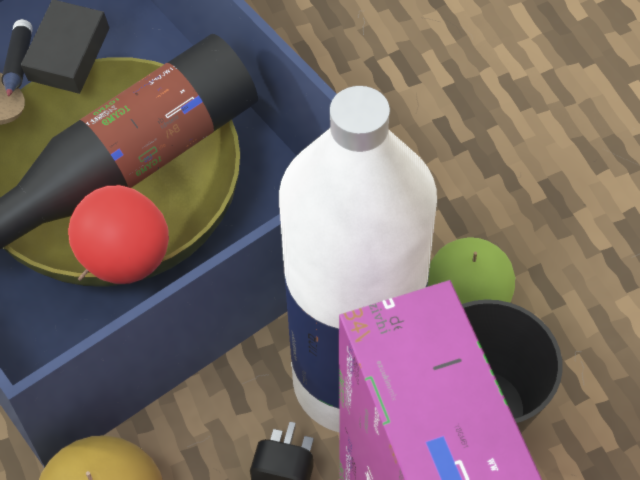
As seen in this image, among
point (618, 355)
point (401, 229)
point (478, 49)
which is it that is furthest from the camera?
point (478, 49)

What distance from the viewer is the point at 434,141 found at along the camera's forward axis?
3.330 feet

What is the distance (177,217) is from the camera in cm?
97.0

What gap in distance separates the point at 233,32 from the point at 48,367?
0.320 metres

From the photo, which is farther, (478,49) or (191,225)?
(478,49)

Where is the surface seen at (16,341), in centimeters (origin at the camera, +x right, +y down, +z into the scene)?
(-22.0, 7.4, 92.3)

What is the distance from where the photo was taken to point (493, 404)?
1.916 feet

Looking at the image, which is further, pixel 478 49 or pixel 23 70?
pixel 478 49

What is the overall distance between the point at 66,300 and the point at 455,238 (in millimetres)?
295

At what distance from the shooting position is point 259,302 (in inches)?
35.26

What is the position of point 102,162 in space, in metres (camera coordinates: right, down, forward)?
(-0.150, -0.053, 0.875)

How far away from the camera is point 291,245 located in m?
0.710

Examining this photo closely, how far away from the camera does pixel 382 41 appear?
1.070 metres

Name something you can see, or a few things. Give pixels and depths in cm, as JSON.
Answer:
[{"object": "charger", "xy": [282, 458], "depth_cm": 83.6}, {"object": "marker", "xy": [16, 55], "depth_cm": 96.8}]

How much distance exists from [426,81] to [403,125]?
0.049m

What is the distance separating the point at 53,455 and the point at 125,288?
5.64 inches

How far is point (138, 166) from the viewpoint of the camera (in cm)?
88.9

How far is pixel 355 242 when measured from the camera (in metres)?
0.680
